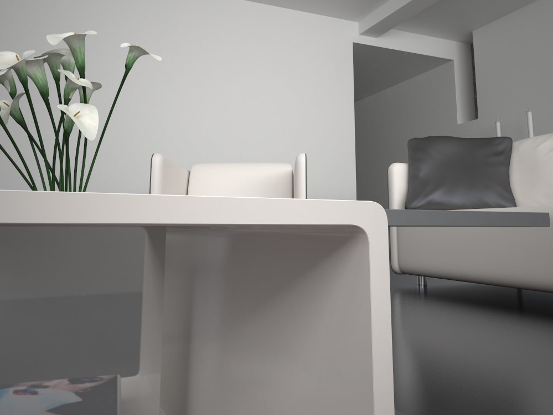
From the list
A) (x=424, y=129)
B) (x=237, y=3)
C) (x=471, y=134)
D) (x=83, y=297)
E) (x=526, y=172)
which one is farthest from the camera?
(x=424, y=129)

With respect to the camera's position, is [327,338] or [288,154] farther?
[288,154]

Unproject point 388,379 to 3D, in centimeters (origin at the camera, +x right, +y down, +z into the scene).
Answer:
(7, 11, 32)

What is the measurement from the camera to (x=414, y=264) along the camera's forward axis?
253 cm

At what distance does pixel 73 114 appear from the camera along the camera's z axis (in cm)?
119

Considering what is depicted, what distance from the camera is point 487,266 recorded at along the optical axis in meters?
2.13

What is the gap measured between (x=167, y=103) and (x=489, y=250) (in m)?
3.05

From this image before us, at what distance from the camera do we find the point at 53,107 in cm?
388

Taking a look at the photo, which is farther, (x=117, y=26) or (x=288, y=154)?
(x=288, y=154)

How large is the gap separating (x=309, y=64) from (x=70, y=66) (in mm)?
3764

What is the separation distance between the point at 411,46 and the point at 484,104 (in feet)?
3.36

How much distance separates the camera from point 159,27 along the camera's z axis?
424 cm

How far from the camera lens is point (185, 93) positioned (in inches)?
170

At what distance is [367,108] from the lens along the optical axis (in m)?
7.28

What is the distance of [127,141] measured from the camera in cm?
411

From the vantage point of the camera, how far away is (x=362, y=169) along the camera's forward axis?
7.40 meters

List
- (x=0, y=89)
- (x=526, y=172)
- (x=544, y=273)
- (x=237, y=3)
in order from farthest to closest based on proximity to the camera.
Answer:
1. (x=237, y=3)
2. (x=0, y=89)
3. (x=526, y=172)
4. (x=544, y=273)

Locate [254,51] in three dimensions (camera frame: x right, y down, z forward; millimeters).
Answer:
(-216, -1507, 4598)

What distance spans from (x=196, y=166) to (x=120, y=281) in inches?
96.2

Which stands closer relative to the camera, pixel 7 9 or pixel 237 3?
pixel 7 9

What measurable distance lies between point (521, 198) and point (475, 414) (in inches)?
75.0

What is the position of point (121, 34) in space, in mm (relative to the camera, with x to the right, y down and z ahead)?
(-1354, -1505, 4106)

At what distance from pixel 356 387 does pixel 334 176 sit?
4612 mm
